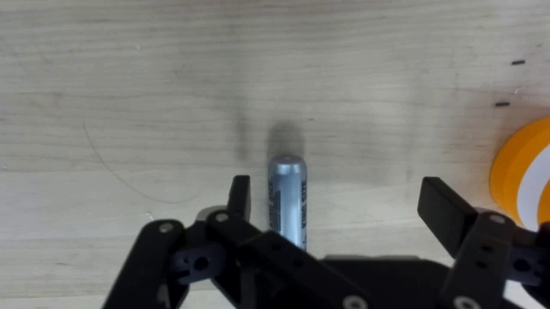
**Question:** What distance separates the marker at (288, 193) from the camera?
**Answer:** approximately 16.2 centimetres

**Question:** Compare the depth of the spot at pixel (459, 228) and the spot at pixel (435, 128). Which is farther?
**Answer:** the spot at pixel (435, 128)

**Question:** Between the spot at pixel (199, 108) and the spot at pixel (330, 217), which is at greater depth?
**Answer:** the spot at pixel (330, 217)

**Question:** Who's closer to the camera, the spot at pixel (126, 206) or the spot at pixel (273, 284)?
**Answer:** the spot at pixel (273, 284)

**Question:** Quick check: how far is the marker at (288, 193) from the spot at pixel (273, 284)?
**Answer:** approximately 7.9 centimetres

**Question:** Estimate the camera's range to the spot at pixel (269, 49).
**Answer:** approximately 15.6 centimetres

**Question:** So how far is the spot at pixel (126, 206) from the spot at pixel (199, 108)?
**Answer:** approximately 7.3 centimetres

